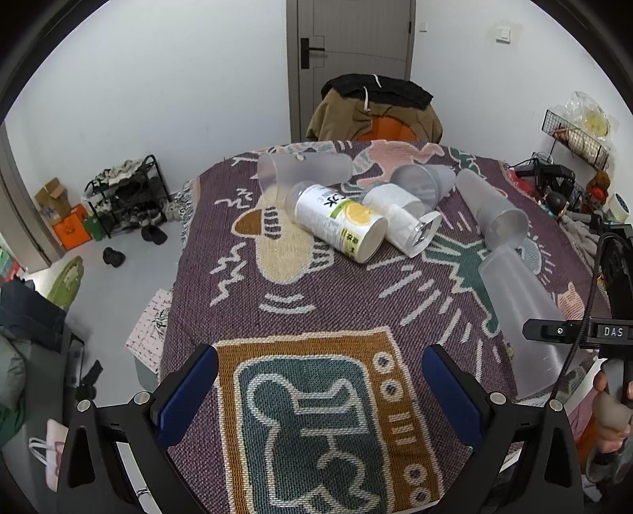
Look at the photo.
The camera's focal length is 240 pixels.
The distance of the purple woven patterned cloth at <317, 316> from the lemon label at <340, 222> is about 10.9 centimeters.
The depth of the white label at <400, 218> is 28.0 centimeters.
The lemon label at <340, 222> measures 5.9 centimeters across.
